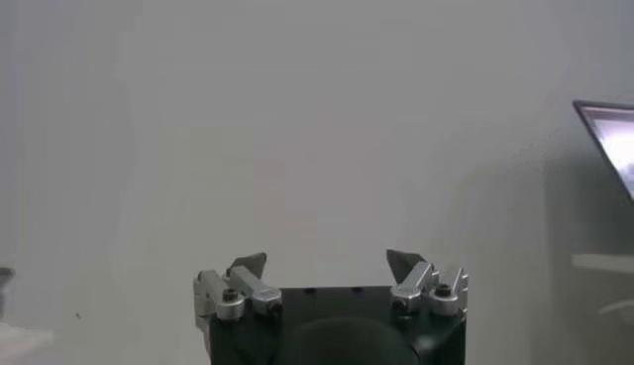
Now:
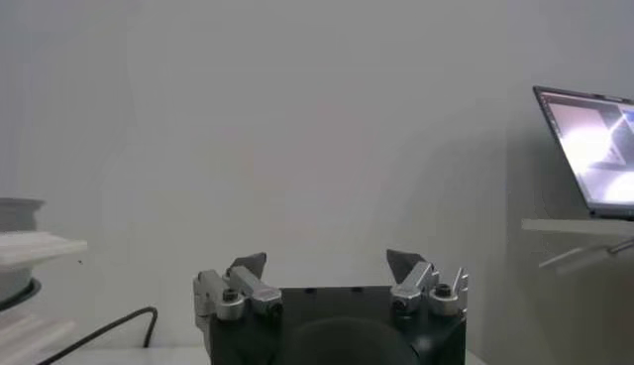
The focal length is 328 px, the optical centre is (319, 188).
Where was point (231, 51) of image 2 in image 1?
[238, 79]
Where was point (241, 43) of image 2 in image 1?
[249, 70]
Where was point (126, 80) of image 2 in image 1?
[127, 116]
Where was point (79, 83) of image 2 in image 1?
[79, 121]
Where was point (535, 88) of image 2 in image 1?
[575, 103]
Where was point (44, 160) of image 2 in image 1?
[40, 204]
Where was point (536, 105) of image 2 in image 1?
[579, 122]
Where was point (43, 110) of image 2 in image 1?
[40, 151]
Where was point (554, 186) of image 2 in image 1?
[604, 214]
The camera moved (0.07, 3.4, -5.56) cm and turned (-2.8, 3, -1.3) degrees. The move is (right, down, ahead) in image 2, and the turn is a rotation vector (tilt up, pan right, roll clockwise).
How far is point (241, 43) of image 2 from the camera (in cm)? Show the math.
Match in image 1: (249, 70)
Lens distortion: small
With the camera's turn undone = (249, 70) rotated by (2.8, -3, 1.3) degrees = (232, 48)
Shift in x = 232 - 241 = -9 px, too small to triangulate
Estimated depth ≈ 56.6 cm
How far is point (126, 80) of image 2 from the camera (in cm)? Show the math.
Match in image 1: (127, 116)
Lens distortion: small
With the camera's turn undone = (127, 116) rotated by (2.8, -3, 1.3) degrees = (103, 92)
Shift in x = 103 - 126 = -23 px
Pixels from centre = 103 - 319 = -216 px
Depth = (focal length · move right - pixels from centre · move ahead) / shift = (328 · 0.07 - (-216) · (-5.56)) / (-23) = (22.96 - 1200.96) / (-23) = -1178 / (-23) = 51.2 cm
